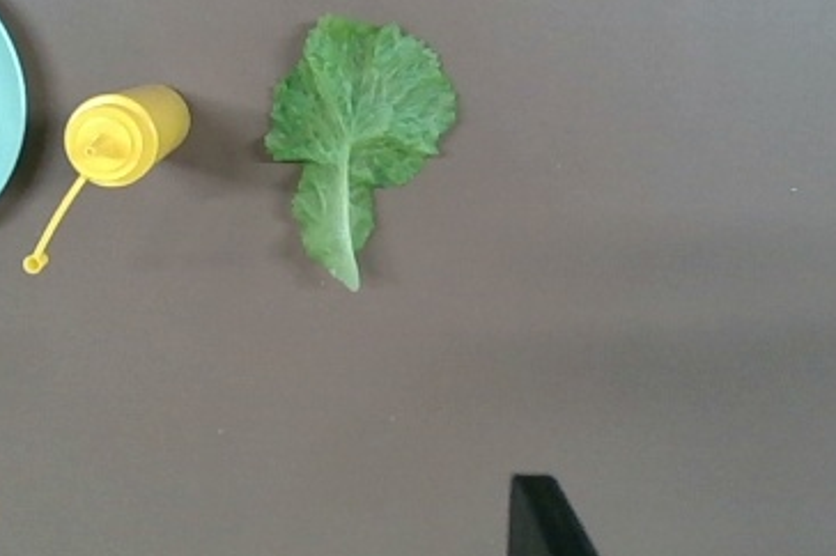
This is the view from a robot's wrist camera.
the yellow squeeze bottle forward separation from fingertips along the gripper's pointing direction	0.286 m
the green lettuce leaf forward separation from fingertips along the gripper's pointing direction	0.418 m
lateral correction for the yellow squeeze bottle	0.082 m left
